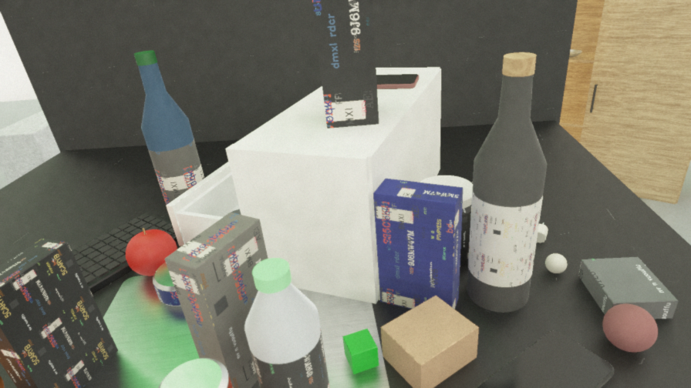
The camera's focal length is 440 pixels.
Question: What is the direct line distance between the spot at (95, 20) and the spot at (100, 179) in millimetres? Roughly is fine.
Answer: 389

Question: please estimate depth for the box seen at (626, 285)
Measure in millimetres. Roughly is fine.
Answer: 520

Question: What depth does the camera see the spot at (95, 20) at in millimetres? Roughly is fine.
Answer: 1054

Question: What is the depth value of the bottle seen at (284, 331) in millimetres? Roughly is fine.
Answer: 354

